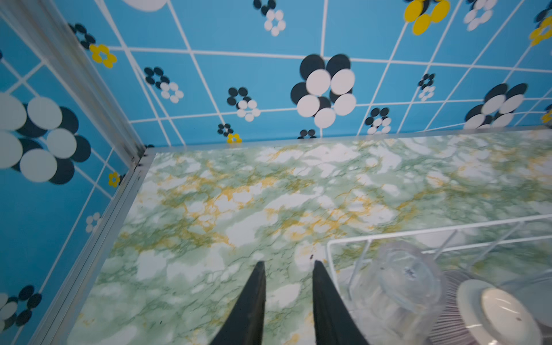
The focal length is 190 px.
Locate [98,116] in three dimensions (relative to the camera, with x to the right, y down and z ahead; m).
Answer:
(-0.375, -0.080, 0.380)

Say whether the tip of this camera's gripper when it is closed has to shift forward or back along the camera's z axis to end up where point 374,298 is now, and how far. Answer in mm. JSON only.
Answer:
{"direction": "forward", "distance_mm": 107}

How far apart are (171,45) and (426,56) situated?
0.522m

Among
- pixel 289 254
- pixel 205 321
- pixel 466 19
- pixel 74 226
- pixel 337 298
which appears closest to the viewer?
pixel 337 298

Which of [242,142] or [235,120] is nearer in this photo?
[235,120]

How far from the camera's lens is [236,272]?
29.3 cm

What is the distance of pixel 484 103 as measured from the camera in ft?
1.737

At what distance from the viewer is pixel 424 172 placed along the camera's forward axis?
432mm

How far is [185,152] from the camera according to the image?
1.511 ft

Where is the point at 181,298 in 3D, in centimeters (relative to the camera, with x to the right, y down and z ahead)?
(-14.9, 18.1, 26.9)

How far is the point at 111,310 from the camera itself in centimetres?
25.9

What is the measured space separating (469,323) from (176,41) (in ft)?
1.802

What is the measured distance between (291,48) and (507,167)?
554 mm

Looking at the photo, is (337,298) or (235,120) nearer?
(337,298)

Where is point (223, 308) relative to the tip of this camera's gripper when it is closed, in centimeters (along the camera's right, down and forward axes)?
(-8.8, 13.9, 16.9)

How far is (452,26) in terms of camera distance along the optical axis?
0.389 meters

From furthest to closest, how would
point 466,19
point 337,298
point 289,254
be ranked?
point 466,19, point 289,254, point 337,298

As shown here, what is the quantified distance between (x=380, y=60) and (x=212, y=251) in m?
0.480

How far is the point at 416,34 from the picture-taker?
1.287ft

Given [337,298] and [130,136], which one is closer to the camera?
[337,298]

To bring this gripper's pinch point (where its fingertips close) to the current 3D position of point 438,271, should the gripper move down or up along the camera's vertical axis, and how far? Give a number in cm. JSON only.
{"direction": "down", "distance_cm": 5.8}

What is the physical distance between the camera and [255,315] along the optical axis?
68mm

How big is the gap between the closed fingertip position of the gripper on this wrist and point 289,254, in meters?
0.236

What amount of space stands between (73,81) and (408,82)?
26.43 inches

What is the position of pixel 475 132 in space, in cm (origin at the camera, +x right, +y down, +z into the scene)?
(52.2, -6.9, 53.7)

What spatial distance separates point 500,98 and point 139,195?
2.973 ft

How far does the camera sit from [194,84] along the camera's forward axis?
40.1cm
